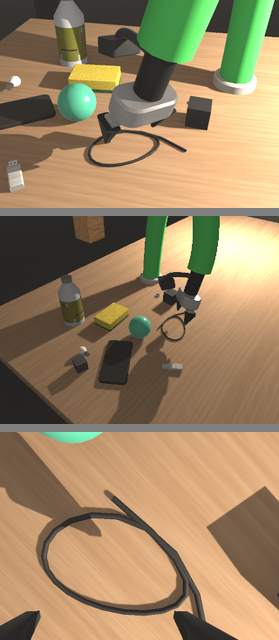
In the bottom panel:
Compute the depth of the spot at (x=50, y=480) in camera coordinates. In m, please. Tell me briefly.
The depth at the spot at (x=50, y=480) is 0.142m.
Compute the depth of the spot at (x=221, y=576) in camera coordinates. In m, please. Tell me briefly.
The depth at the spot at (x=221, y=576) is 0.150m.
Compute the depth of the spot at (x=219, y=438) in camera coordinates. In m, please. Tell me briefly.
The depth at the spot at (x=219, y=438) is 0.145m.
Compute the depth of the spot at (x=220, y=548) in camera coordinates. In m, please. Tell me briefly.
The depth at the spot at (x=220, y=548) is 0.148m.
Compute the depth of the spot at (x=277, y=486) in camera coordinates. In m, please. Tell me briefly.
The depth at the spot at (x=277, y=486) is 0.148m.
Compute the depth of the spot at (x=239, y=628) in camera coordinates. In m, please. Tell me briefly.
The depth at the spot at (x=239, y=628) is 0.152m.
Along the viewing direction, how far away is the spot at (x=269, y=600)? In m, please. Answer in a sentence.
The z-distance from the camera to the spot at (x=269, y=600) is 0.152m.
Please determine how far apart the spot at (x=277, y=486) and the spot at (x=219, y=438) are. In m, please. Answer in a sentence.
The spot at (x=219, y=438) lies at a distance from the spot at (x=277, y=486) of about 0.050m.
